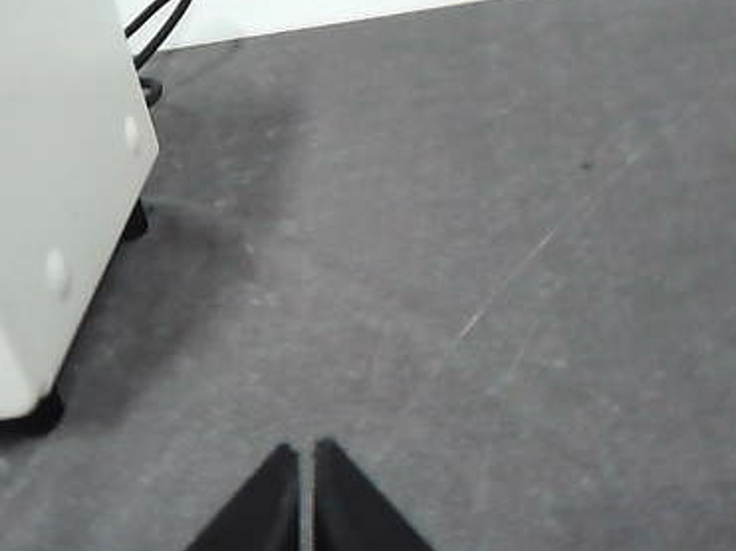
Depth check: is point <397, 254> in front of point <241, 151> from the camera's point of view? Answer: Yes
Depth check: is point <534, 260> in front of point <248, 20> from the camera's point of view? Answer: Yes
Depth check: is point <453, 220> in front of point <542, 36> from the camera's point of view? Answer: Yes
camera to point <94, 94> distance pls Answer: 38.1 centimetres
Distance of point <94, 94> relative to point <453, 220>? Answer: 17.1 centimetres
